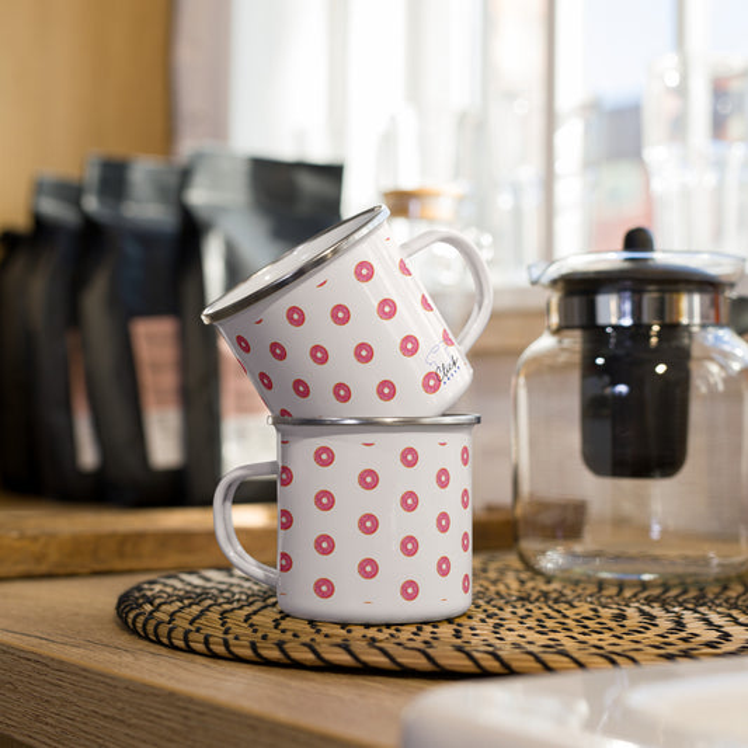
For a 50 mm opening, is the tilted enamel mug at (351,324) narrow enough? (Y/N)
N.

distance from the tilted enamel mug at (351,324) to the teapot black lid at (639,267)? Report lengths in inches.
6.4 in.

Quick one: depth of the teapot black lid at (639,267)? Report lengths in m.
0.753 m.

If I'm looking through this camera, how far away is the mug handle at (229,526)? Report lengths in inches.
28.3 in.

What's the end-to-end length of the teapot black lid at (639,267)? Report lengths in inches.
3.8 in.

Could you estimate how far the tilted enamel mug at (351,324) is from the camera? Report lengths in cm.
65.5 cm.

